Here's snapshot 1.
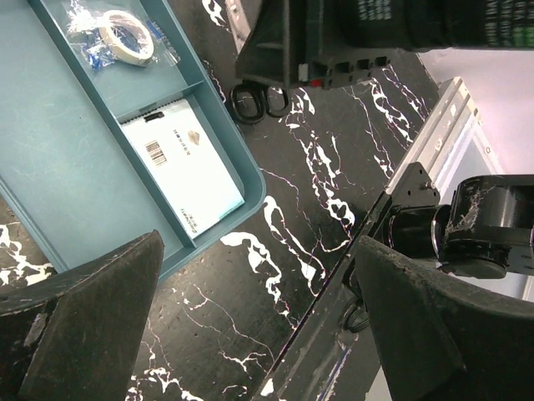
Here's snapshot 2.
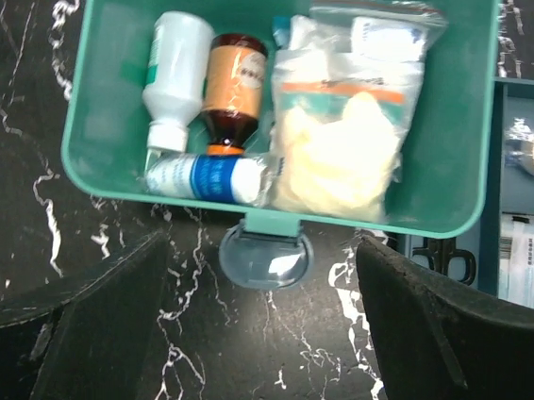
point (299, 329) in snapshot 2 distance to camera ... 30.6 centimetres
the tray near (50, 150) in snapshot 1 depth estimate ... 21.2 centimetres
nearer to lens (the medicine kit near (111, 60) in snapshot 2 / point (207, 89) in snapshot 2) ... The medicine kit near (111, 60) in snapshot 2
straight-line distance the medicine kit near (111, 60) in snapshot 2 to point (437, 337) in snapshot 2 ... 22.1 centimetres
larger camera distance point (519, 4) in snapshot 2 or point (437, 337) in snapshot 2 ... Point (519, 4) in snapshot 2
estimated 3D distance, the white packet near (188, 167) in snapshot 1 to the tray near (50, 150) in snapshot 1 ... 9.2 centimetres
